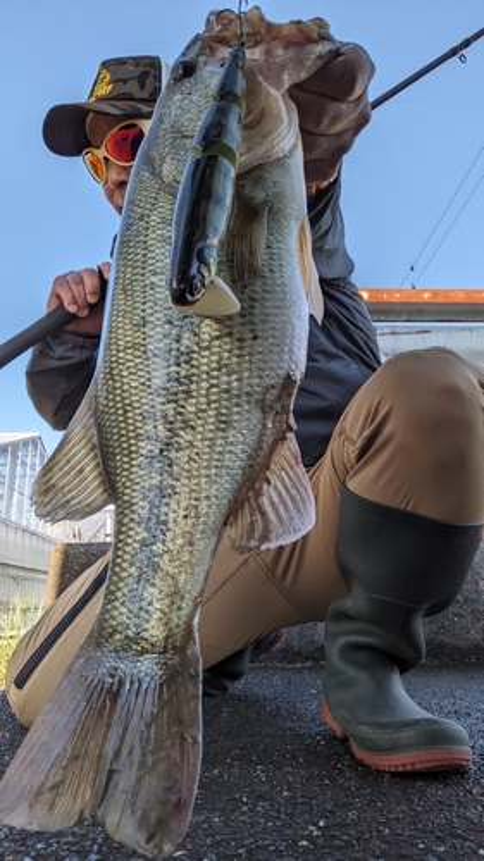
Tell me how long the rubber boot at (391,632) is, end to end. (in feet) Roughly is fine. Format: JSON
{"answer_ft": 1}
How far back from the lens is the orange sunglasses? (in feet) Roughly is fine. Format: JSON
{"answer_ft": 5}
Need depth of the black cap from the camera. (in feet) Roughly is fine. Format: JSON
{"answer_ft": 6}
